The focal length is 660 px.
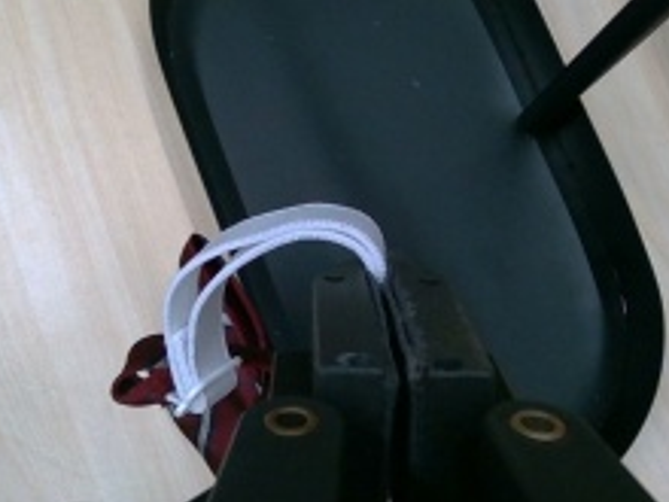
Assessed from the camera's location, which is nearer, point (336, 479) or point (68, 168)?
point (336, 479)

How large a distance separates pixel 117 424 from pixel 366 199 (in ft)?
0.47

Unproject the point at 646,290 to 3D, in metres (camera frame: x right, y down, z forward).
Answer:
(0.126, 0.016, 0.272)

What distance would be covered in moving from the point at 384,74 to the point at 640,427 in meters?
0.18

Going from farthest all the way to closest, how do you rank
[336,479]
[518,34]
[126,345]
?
[518,34] → [126,345] → [336,479]

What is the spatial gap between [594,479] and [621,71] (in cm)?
29.3

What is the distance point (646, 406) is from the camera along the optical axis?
0.26 metres

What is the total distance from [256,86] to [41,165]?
103 mm

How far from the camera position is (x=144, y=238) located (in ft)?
0.95

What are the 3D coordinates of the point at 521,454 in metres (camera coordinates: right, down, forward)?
(0.018, 0.020, 0.066)

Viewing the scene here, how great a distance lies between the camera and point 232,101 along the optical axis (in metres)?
0.30

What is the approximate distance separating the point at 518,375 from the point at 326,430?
0.23 meters

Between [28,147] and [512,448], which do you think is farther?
[28,147]

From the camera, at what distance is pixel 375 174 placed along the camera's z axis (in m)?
0.30

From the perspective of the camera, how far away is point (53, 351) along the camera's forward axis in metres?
0.28

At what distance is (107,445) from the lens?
0.28 metres

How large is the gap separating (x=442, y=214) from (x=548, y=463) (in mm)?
235

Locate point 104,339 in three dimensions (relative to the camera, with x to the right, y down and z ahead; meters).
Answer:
(-0.099, 0.038, 0.281)

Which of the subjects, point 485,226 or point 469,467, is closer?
point 469,467

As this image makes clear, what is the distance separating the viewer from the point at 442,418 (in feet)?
0.25

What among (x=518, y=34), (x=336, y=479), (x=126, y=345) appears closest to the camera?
(x=336, y=479)

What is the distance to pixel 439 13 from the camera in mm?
307

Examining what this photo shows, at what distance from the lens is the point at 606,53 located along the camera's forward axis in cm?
21.9
